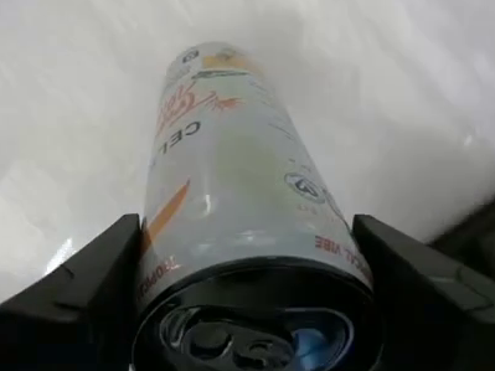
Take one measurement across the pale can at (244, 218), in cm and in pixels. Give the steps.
Physical size ≈ 4.6 cm
Edge pixels: (143, 218), (343, 218)
Size in the image = 343 - 143 = 200 px
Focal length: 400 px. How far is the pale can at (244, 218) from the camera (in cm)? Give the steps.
Depth = focal length × physical size / size in the image = 400 × 4.6 / 200 = 9.2 cm
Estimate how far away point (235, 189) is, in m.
0.086
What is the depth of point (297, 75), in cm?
22.8
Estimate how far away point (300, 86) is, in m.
0.230
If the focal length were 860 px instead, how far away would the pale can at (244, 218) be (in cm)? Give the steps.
Depth = focal length × physical size / size in the image = 860 × 4.6 / 200 = 19.8 cm
